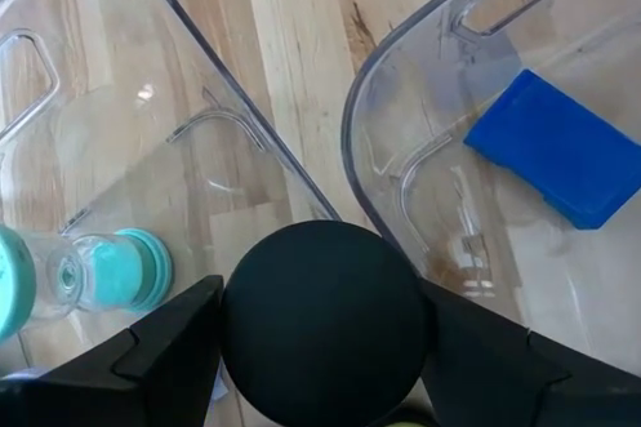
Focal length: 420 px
What is the longest dimension of the blue flat rectangle near [566, 148]? No need to be exact.
Answer: around 0.06 m
I'd like to know the width of the blue flat rectangle near [566, 148]. No need to be exact.
Answer: around 0.04 m
